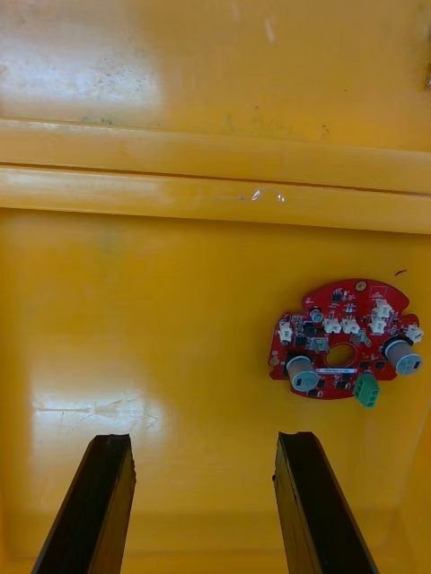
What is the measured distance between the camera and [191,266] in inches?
8.08

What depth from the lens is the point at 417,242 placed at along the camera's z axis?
0.211 metres

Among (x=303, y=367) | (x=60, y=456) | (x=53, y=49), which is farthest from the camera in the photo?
(x=60, y=456)

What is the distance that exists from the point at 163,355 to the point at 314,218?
0.130 metres

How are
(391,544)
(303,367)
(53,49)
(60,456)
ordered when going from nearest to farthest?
(53,49) < (303,367) < (60,456) < (391,544)

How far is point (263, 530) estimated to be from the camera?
0.893 ft

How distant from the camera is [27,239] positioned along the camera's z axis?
0.194 meters

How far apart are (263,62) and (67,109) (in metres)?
0.102

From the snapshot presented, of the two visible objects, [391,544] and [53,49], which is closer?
[53,49]

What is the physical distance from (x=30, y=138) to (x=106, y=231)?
78 millimetres

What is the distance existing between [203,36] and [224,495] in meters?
0.294

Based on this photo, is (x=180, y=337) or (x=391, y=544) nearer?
(x=180, y=337)

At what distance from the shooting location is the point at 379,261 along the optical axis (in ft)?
0.698

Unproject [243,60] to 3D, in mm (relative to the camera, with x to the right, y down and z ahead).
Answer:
(19, -110, 177)

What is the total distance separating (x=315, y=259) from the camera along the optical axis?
0.209 meters

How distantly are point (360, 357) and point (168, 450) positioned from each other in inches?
5.65

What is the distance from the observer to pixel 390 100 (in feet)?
0.613

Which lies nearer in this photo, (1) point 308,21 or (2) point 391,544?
(1) point 308,21

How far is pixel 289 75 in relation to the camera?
0.591 feet

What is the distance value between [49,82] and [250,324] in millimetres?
170

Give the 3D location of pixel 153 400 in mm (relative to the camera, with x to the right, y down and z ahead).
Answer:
(-35, 80, 230)

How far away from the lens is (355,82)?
0.183 meters

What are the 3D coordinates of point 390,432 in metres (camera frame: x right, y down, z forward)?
(0.132, 0.112, 0.252)
